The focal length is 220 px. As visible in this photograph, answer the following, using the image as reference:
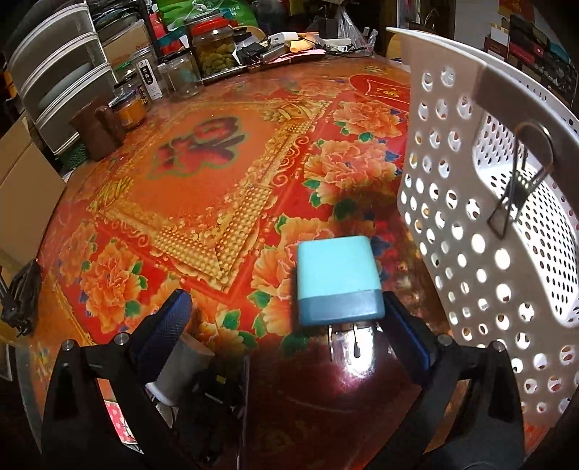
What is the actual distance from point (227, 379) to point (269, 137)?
0.757ft

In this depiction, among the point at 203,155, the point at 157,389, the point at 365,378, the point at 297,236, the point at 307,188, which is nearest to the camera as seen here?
the point at 157,389

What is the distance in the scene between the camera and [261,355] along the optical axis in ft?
0.388

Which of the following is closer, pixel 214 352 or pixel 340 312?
pixel 340 312

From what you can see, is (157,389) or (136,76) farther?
(136,76)

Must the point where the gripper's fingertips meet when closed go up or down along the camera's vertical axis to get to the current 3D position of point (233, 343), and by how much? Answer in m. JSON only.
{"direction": "down", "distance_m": 0.038}

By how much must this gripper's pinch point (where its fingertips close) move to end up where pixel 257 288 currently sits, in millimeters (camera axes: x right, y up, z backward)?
(-17, -6, -13)

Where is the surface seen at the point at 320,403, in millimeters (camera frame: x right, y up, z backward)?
(21, -101, -97)

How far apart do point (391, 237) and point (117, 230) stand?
0.264 metres

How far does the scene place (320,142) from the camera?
22.0 cm

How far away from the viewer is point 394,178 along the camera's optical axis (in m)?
0.178

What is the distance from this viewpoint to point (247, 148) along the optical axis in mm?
231

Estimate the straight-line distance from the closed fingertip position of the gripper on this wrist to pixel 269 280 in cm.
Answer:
1.8

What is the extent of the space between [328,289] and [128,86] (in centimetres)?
54.4

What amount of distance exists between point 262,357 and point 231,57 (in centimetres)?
54.4

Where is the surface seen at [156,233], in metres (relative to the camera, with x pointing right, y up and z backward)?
(-0.118, -0.006, -0.183)

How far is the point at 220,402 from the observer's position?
0.082 metres

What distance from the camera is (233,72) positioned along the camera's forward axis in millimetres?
403

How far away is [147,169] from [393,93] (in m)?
0.384

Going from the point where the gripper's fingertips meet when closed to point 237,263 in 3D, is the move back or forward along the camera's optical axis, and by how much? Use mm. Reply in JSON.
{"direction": "forward", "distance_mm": 26}

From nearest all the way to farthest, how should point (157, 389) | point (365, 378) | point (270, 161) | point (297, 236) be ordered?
point (157, 389) → point (365, 378) → point (297, 236) → point (270, 161)

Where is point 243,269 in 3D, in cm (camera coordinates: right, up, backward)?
(-2.8, -3.0, -15.3)

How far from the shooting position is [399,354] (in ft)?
0.258

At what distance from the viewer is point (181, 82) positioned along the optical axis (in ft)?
1.154

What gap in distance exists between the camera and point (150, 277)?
15.9 cm

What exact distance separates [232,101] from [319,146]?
0.204 m

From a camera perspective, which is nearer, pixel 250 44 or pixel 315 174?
pixel 315 174
